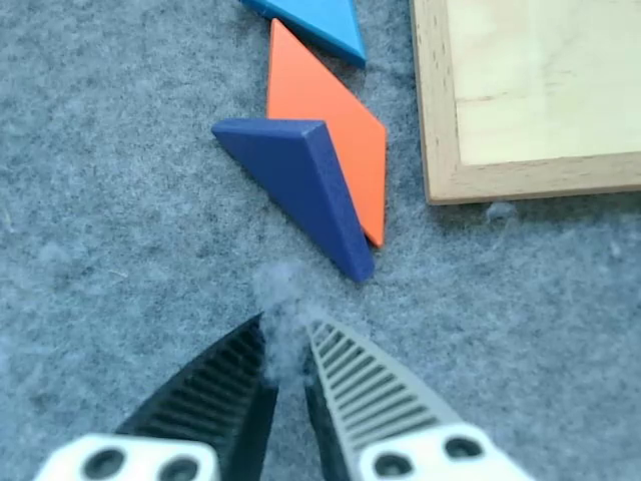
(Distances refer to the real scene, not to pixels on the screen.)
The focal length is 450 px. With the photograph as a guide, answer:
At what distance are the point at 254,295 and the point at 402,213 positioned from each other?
0.052 m

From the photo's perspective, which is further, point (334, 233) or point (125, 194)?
point (125, 194)

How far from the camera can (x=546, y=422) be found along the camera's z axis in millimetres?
128

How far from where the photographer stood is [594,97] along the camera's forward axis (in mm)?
133

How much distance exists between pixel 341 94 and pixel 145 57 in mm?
68

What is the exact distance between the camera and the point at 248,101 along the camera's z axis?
14.5 cm

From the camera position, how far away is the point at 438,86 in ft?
0.427

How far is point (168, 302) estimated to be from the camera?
0.465ft

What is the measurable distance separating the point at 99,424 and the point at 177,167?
8.3 cm

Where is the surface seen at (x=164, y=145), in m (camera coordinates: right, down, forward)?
(-0.050, -0.030, 0.147)

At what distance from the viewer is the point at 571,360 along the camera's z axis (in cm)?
12.9

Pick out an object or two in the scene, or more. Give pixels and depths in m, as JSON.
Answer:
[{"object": "orange parallelogram", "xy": [359, 150], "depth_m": 0.131}, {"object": "dark blue triangle", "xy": [300, 185], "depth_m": 0.120}]

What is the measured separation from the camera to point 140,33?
0.151m

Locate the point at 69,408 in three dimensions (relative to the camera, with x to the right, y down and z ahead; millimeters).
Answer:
(-78, 52, 141)

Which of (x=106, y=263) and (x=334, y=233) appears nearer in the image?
(x=334, y=233)

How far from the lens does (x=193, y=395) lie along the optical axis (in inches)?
3.64

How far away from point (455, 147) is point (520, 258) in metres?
0.038
